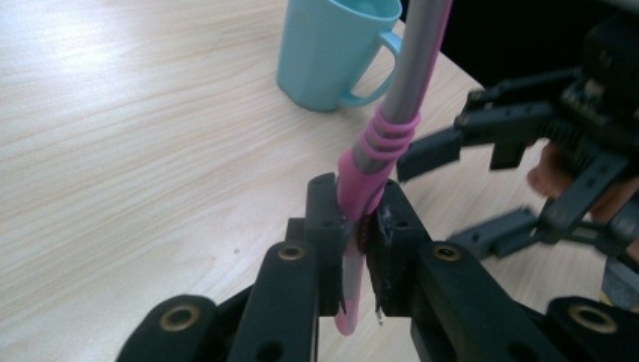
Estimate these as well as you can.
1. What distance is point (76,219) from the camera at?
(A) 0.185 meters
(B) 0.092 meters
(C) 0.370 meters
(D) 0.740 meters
(A) 0.185 meters
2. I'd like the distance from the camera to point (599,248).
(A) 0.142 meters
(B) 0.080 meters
(A) 0.142 meters
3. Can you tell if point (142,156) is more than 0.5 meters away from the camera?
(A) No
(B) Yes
(A) No
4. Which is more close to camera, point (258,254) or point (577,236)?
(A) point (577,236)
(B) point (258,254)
(A) point (577,236)
